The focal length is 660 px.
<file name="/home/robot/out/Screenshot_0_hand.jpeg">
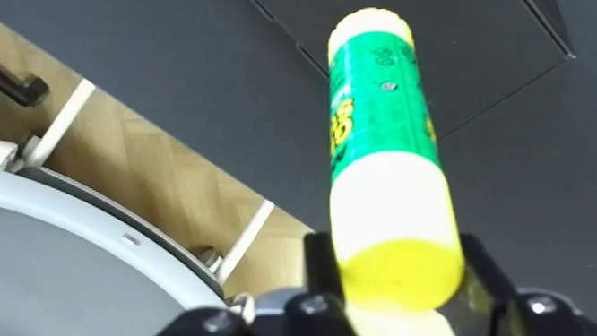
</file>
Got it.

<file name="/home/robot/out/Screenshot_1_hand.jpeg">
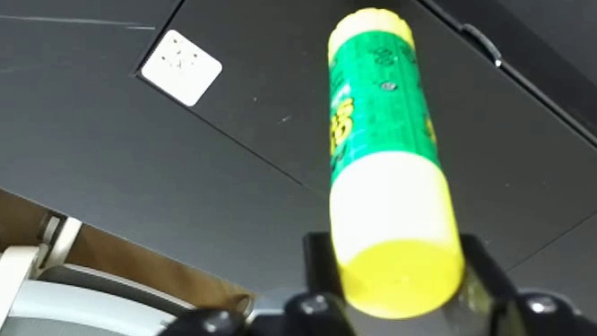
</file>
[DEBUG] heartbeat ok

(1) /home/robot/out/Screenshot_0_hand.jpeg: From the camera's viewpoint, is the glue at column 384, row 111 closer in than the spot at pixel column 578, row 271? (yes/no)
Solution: yes
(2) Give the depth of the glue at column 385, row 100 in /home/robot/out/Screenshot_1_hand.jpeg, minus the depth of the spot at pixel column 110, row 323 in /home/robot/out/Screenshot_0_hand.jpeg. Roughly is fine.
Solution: -68 centimeters
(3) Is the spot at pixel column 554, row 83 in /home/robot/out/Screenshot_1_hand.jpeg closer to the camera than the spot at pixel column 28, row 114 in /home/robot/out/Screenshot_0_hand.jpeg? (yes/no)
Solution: yes
